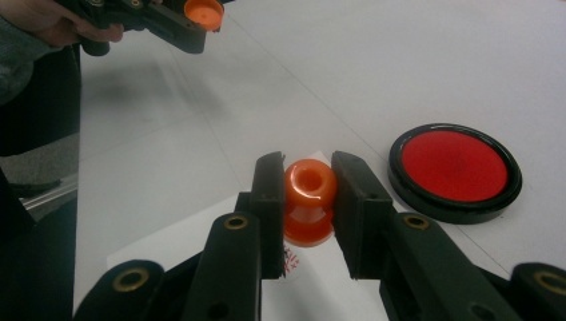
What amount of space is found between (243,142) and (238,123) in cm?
2.4

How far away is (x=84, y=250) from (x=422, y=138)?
0.222m

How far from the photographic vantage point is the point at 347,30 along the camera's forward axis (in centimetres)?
32.7

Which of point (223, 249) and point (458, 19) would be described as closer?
point (223, 249)

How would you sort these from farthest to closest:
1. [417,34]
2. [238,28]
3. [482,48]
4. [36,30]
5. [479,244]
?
[238,28]
[417,34]
[482,48]
[36,30]
[479,244]

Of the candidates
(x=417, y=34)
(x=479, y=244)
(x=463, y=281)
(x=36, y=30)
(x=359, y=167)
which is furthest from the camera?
(x=417, y=34)

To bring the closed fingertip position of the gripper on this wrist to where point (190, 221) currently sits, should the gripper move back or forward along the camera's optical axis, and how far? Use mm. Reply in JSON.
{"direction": "forward", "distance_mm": 68}

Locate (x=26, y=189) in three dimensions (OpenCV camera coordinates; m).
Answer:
(-1.041, 0.118, 1.168)

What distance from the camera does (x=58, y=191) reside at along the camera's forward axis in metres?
1.152

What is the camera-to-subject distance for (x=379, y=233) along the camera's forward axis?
6.8 cm

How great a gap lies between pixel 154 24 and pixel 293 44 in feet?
0.535

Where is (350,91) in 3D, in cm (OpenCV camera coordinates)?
(5.9, -5.9, 25.0)

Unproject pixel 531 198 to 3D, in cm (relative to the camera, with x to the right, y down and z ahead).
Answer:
(13.9, 2.1, 16.0)

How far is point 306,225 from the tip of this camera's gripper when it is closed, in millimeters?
29

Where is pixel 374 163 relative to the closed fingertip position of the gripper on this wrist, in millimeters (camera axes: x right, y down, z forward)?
(52, -4, 80)

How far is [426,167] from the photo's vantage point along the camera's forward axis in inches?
6.69

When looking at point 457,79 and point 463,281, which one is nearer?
point 463,281

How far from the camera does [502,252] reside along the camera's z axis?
0.470 feet

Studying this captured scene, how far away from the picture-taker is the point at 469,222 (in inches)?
6.05

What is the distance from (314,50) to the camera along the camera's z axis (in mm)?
307

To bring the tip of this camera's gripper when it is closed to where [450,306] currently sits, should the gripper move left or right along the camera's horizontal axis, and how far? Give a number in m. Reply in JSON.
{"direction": "right", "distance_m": 0.016}

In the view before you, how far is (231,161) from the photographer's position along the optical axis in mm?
212

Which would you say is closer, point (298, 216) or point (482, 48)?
point (298, 216)

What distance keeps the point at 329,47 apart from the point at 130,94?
0.693 feet

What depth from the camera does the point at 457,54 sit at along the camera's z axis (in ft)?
0.873

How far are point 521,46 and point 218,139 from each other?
283 millimetres

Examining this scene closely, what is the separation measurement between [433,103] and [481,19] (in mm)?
161
